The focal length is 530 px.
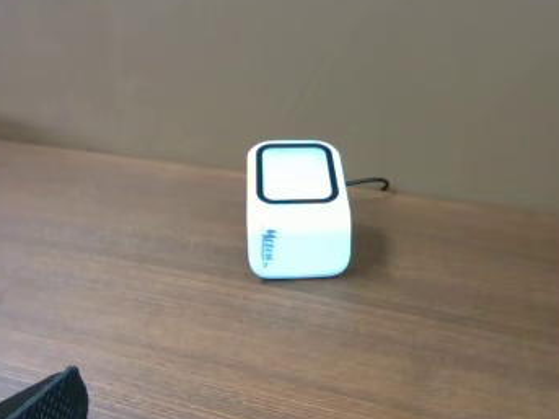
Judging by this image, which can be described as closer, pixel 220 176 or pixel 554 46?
pixel 554 46

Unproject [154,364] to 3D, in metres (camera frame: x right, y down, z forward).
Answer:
(-0.084, 0.106, 0.375)

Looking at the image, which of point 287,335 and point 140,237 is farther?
point 140,237

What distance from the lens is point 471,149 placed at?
0.570 metres

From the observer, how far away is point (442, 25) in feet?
1.726

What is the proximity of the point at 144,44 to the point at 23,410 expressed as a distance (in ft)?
2.101

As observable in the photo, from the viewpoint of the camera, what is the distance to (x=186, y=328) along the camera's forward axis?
411mm

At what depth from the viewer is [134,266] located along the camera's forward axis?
491 mm

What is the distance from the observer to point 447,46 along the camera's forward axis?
1.749ft

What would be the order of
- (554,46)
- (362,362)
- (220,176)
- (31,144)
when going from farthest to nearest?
(31,144) → (220,176) → (554,46) → (362,362)

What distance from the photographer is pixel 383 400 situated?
0.336 metres

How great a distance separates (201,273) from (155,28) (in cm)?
33.2

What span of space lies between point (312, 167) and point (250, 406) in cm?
23.2

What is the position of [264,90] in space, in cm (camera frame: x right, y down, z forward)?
(-1.5, -14.1, 63.3)

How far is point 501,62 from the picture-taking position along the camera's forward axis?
520mm

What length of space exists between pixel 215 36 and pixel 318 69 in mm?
129

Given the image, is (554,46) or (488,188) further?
(488,188)

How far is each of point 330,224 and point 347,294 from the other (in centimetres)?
6.1

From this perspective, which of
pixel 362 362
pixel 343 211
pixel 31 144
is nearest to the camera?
pixel 362 362

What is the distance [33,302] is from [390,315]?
0.936 feet

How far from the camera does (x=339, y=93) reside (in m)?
0.600

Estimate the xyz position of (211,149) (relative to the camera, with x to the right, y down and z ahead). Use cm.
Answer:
(-8.5, -7.8, 69.7)

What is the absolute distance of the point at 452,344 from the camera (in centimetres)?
37.9
